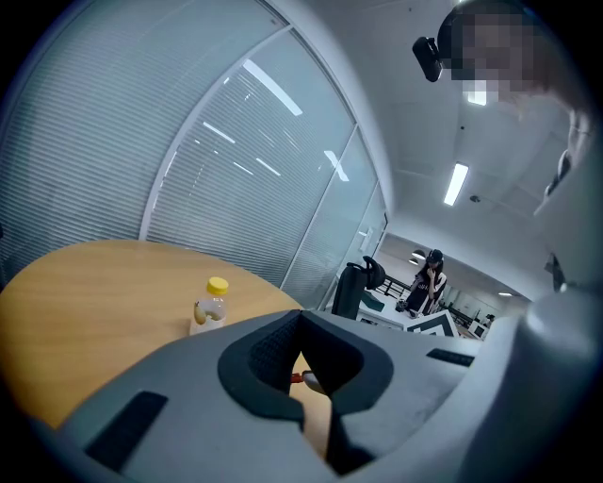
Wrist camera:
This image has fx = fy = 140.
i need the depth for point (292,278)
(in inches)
From the viewpoint of this photo, point (292,278) is 57.1in away.
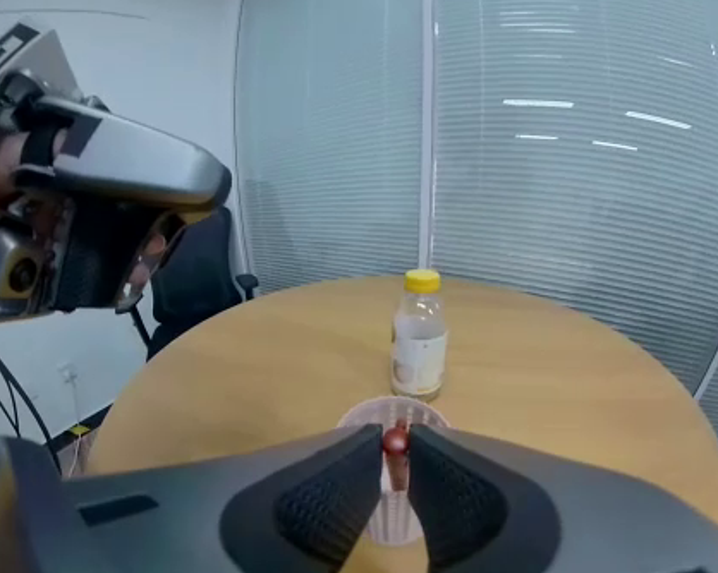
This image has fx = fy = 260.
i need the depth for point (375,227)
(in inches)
From the viewpoint of this photo, point (375,227) is 39.5in away.
